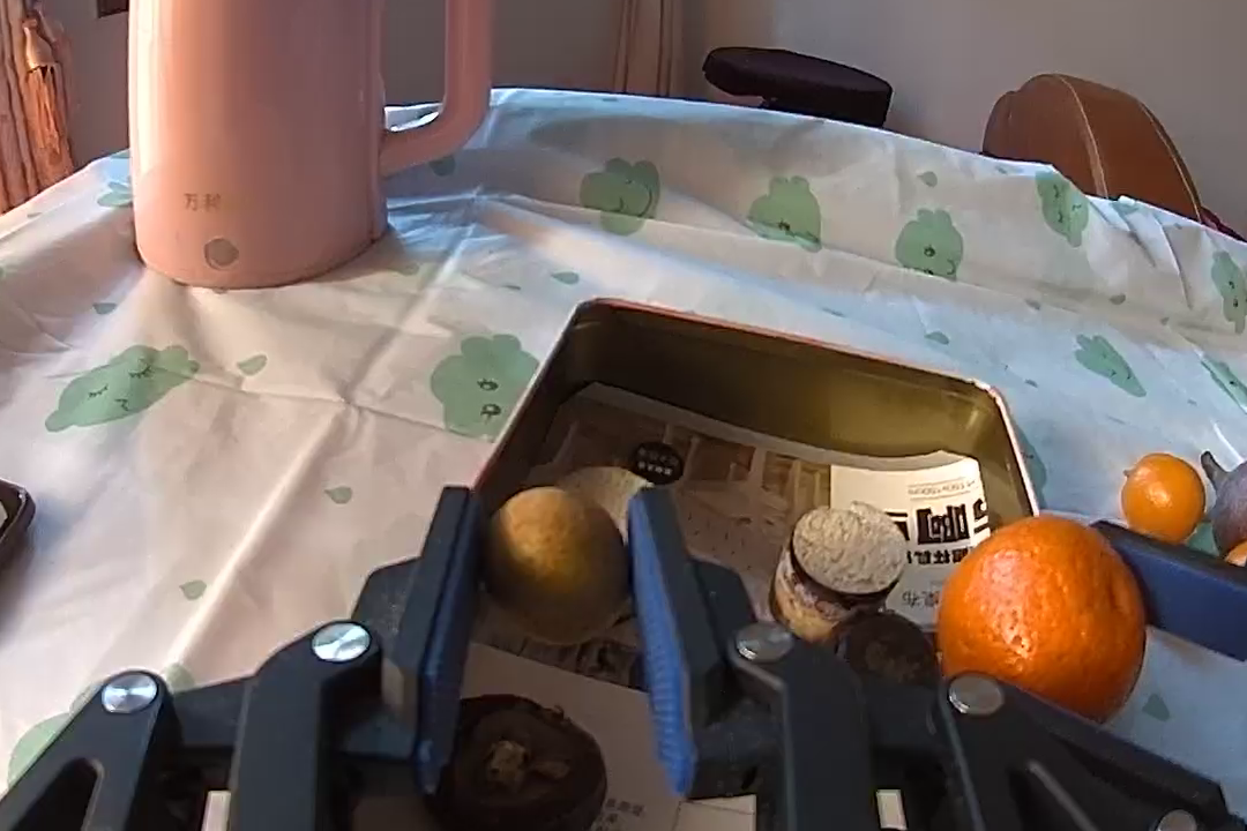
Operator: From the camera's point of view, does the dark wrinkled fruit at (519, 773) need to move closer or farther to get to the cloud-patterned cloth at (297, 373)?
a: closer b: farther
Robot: b
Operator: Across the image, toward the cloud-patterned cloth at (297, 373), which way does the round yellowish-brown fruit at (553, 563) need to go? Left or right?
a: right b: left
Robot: b
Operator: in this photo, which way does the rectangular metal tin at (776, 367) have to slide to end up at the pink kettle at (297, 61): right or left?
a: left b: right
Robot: a
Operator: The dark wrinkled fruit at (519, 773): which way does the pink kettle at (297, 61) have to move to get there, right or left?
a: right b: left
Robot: a
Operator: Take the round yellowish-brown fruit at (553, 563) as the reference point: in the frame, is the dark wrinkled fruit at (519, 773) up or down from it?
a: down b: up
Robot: a
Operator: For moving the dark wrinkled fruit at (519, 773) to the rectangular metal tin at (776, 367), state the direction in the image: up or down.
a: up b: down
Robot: a
